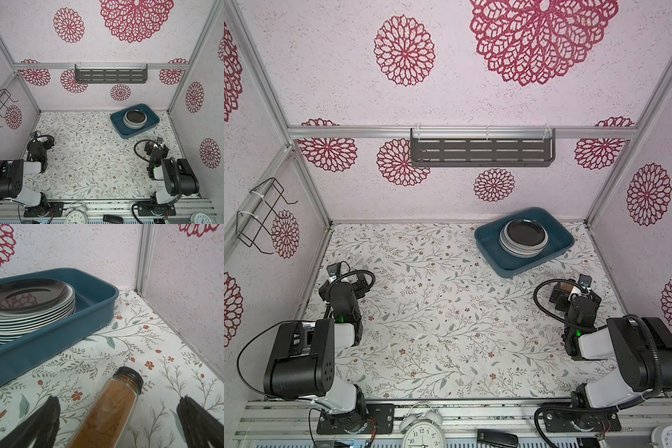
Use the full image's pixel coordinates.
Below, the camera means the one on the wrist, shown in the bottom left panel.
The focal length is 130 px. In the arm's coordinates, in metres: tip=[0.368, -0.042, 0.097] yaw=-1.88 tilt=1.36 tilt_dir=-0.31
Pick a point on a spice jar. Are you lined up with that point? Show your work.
Spice jar: pixel (114, 410)
Where the gripper would land if lowered straight down: (119, 427)
Offset right in the picture ≈ -0.006 m
Offset up in the picture ≈ 0.014 m
Picture right, in the arm's axes = (cos(yaw), sin(yaw)) = (cos(-1.88), sin(-1.88)) = (-0.304, -0.953)
Picture up, in the arm's axes = (-sin(yaw), cos(yaw)) = (0.953, -0.304)
Move = offset right × picture right + offset up × picture up = -0.006 × (-0.304, -0.953) + 0.014 × (0.953, -0.304) = (0.015, 0.001) m
Target = tip + move = (0.368, -0.042) + (0.015, 0.001) = (0.383, -0.041) m
Length of the move = √(0.015² + 0.001²) = 0.015 m
Lined up (within 0.02 m)? 0.015 < 0.02, so yes
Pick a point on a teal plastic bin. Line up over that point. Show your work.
Teal plastic bin: pixel (21, 356)
Where the gripper would land if lowered straight down: (119, 427)
Offset right in the picture ≈ -0.135 m
Offset up in the picture ≈ 0.075 m
Picture right, in the arm's axes = (cos(yaw), sin(yaw)) = (cos(-1.88), sin(-1.88)) = (-0.304, -0.953)
Picture up, in the arm's axes = (-sin(yaw), cos(yaw)) = (0.953, -0.304)
Move = offset right × picture right + offset up × picture up = -0.135 × (-0.304, -0.953) + 0.075 × (0.953, -0.304) = (0.113, 0.106) m
Target = tip + move = (0.368, -0.042) + (0.113, 0.106) = (0.481, 0.064) m
Length of the move = √(0.113² + 0.106²) = 0.155 m
Lined up before moving (within 0.02 m)? 0.155 ≥ 0.02, so no
